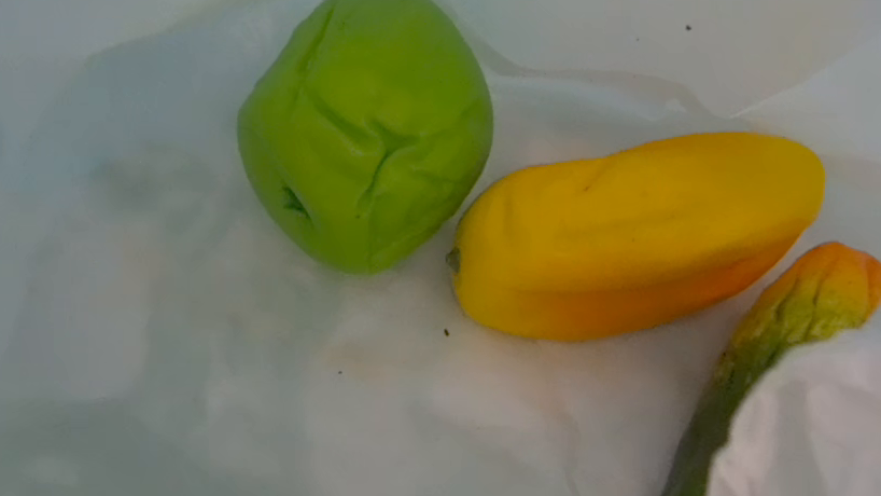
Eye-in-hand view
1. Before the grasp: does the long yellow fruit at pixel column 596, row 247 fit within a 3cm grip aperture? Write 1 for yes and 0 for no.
0
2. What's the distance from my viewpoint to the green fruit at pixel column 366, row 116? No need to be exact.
19cm
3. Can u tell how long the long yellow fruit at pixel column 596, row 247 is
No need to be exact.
11cm
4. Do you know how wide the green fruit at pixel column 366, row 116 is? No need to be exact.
7cm
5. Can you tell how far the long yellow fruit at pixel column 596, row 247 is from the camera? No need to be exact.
20cm
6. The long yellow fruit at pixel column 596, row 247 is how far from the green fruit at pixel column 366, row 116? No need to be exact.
7cm
